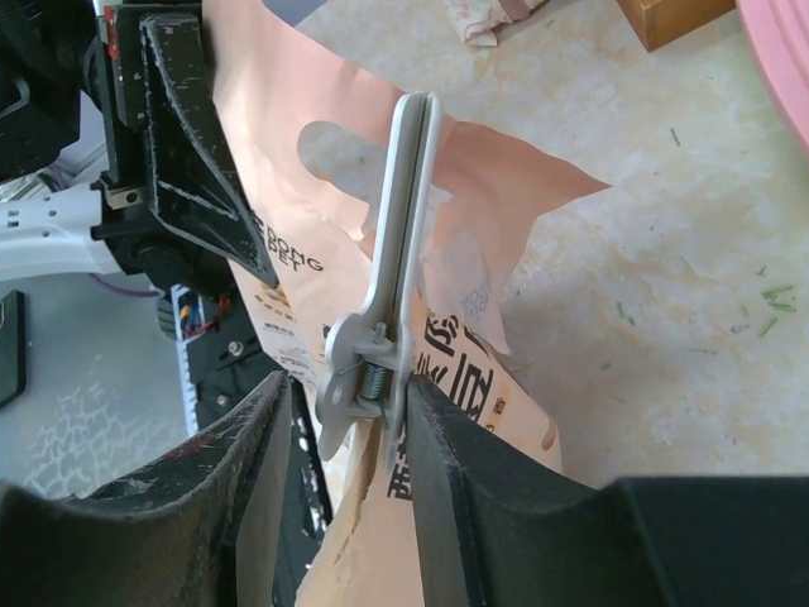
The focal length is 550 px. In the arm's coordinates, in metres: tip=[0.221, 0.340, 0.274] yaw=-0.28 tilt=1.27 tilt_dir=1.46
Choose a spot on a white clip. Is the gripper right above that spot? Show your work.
White clip: at (371, 338)
Spot straight below the gripper: (352, 383)
Offset right in the picture ≈ 0.007 m
Offset up in the picture ≈ 0.011 m
Picture right, in the arm's axes = (cos(yaw), sin(yaw)) = (cos(-0.28), sin(-0.28)) = (0.961, -0.276)
Picture up, in the arm's axes = (-sin(yaw), cos(yaw)) = (0.276, 0.961)
Move = offset right * picture right + offset up * picture up = 0.007 * (0.961, -0.276) + 0.011 * (0.276, 0.961) = (0.010, 0.009) m
New position = tip + move = (0.221, 0.340) + (0.010, 0.009) = (0.231, 0.349) m
Length of the move = sqrt(0.010^2 + 0.009^2) = 0.013 m
Lined up (within 0.02 m)? 0.013 < 0.02, so yes
